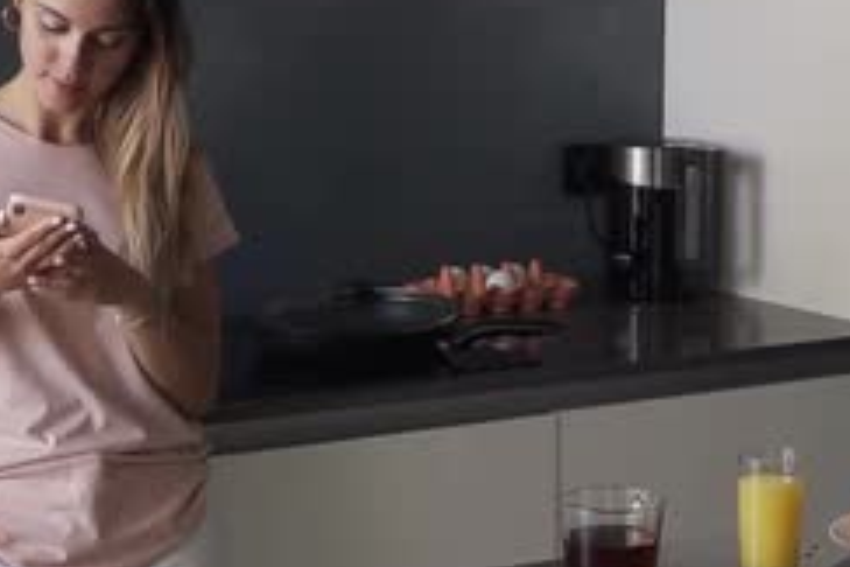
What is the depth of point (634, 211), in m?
4.05
